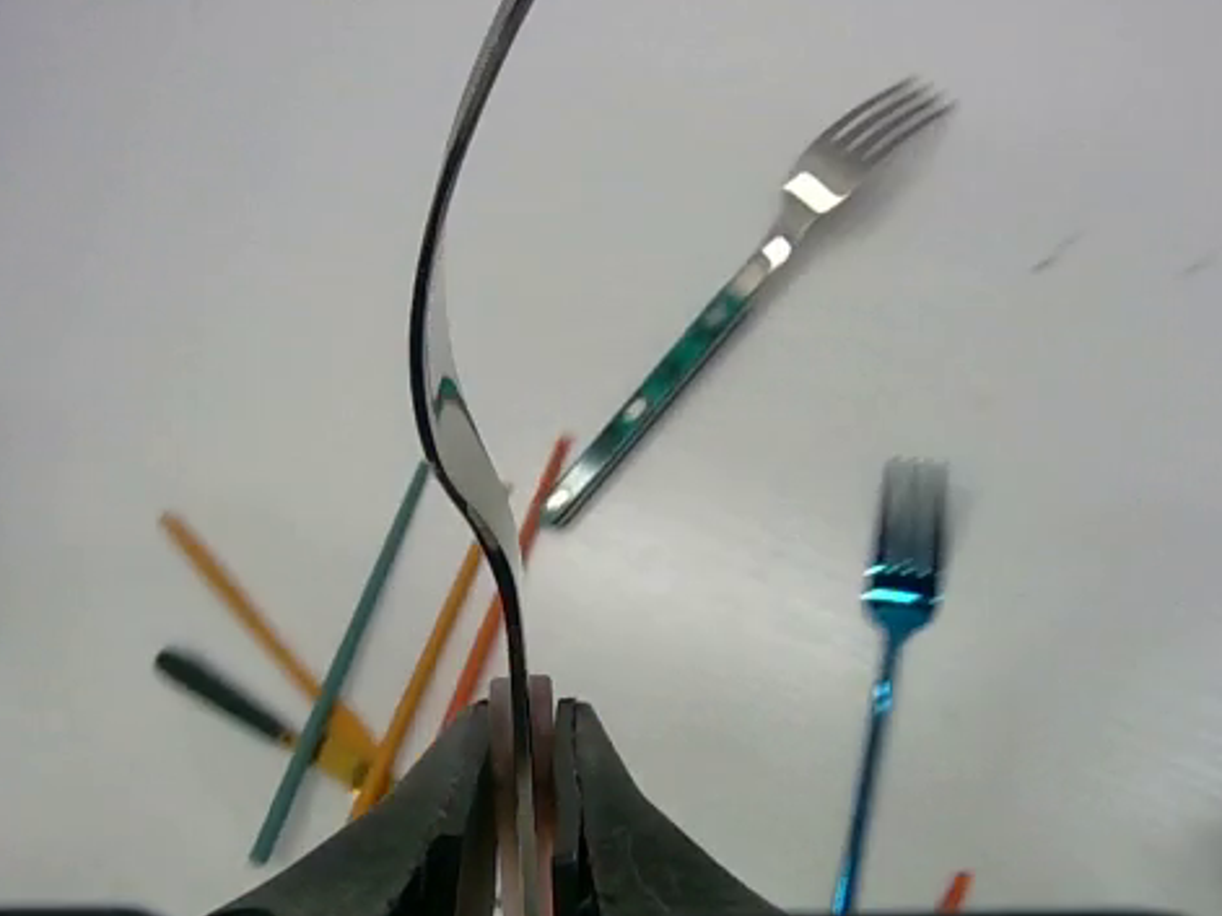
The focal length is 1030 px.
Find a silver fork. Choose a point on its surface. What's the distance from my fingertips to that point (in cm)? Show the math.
Where the fingertips would meet: at (529, 726), depth ≈ 14.9 cm
Silver fork: at (875, 131), depth ≈ 36.0 cm
Forward = object depth - fingertip depth = 36.0 - 14.9 = 21.1 cm
Right of the fingertips ≈ 11.5 cm
Down from the fingertips ≈ -18.3 cm
Total distance = √(forward² + right² + down²) = √(21.1² + 11.5² + (-18.3)²) = 30.2 cm
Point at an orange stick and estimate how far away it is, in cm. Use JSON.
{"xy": [564, 445], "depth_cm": 40.4}
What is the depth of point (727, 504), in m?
0.37
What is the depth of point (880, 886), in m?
0.33
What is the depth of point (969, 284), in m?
0.34
